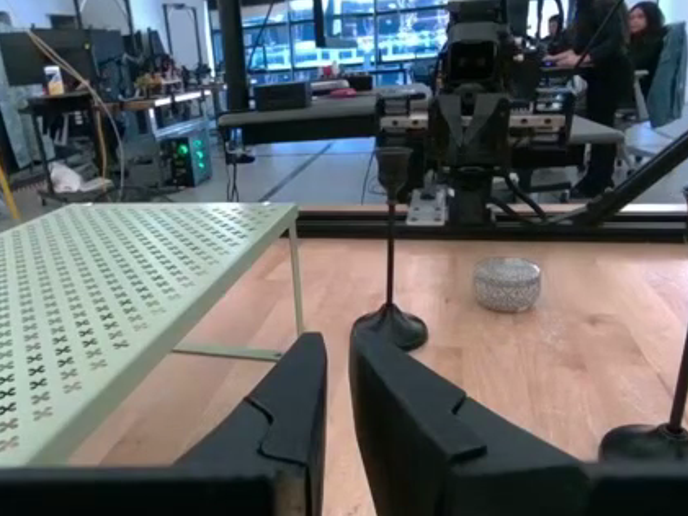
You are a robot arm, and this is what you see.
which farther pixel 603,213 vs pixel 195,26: pixel 195,26
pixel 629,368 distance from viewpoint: 43.6 cm
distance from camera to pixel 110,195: 427.7 cm
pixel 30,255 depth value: 33.3 cm
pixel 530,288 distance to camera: 51.8 cm
